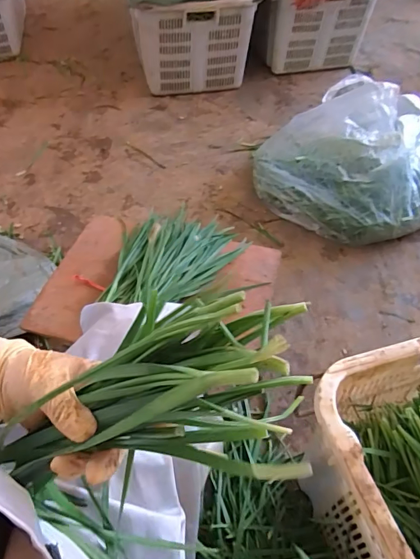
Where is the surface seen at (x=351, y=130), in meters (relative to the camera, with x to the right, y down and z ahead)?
(0.366, -0.389, 1.128)

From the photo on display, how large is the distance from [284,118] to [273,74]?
0.264m

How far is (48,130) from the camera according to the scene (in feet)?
4.770

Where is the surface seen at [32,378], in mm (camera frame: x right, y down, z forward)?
(-128, 71, 296)

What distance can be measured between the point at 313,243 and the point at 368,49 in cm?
121.2

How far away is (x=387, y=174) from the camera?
1.083 m

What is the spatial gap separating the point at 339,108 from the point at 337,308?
566 mm

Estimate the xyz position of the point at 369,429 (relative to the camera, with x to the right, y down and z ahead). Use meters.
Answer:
(0.223, 0.211, 0.611)

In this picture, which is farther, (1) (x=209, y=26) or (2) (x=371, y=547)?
(1) (x=209, y=26)

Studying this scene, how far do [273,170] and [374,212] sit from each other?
1.024 ft

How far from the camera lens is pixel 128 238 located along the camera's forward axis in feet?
2.803

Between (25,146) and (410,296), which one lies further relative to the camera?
(25,146)

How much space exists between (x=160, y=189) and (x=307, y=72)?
2.922ft

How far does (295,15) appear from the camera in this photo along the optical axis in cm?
153.3

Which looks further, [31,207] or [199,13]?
[199,13]

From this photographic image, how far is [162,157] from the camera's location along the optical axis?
4.523ft

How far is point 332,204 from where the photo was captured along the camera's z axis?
1.144 m

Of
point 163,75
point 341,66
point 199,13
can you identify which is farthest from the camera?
point 341,66

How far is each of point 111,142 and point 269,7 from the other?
0.758 m

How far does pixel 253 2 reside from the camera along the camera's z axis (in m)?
1.402

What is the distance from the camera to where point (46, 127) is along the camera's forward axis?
4.802ft

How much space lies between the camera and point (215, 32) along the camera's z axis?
144.7 cm

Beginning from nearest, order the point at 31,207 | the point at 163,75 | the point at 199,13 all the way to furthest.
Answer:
the point at 31,207
the point at 199,13
the point at 163,75
